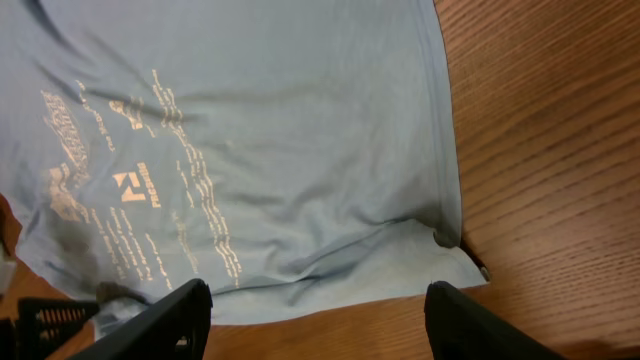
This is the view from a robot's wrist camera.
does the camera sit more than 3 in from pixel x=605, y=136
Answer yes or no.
yes
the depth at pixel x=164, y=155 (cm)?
around 35.4 cm
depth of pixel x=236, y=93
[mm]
around 293 mm
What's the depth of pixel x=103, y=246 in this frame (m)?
around 0.463 m
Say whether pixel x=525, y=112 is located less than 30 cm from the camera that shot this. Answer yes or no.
yes
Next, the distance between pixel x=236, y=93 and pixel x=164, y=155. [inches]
around 4.9 in
